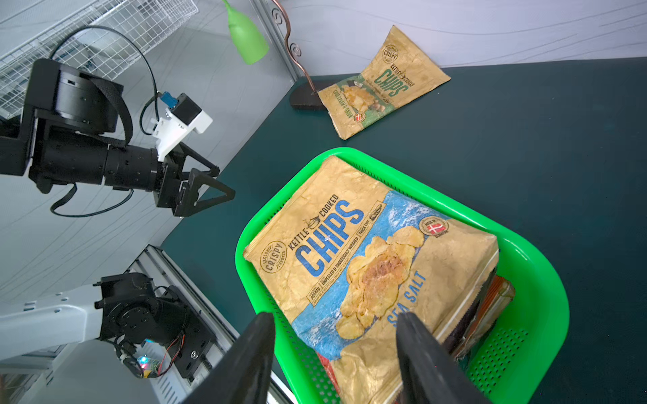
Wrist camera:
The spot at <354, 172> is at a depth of 363mm.
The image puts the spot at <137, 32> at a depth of 451mm.
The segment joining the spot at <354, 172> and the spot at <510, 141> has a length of 292mm.
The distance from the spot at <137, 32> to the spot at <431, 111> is 634mm.
